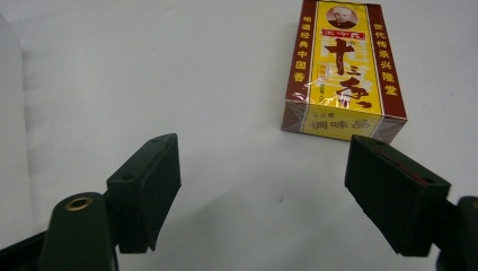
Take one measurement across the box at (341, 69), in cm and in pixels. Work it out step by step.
Real size ≈ 5.8 cm
Edges: (291, 66), (396, 74)
Size in pixels = √((396 − 291)² + (74 − 66)²) = 105 px
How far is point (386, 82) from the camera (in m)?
0.129
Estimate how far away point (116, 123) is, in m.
0.147
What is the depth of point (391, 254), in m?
0.101
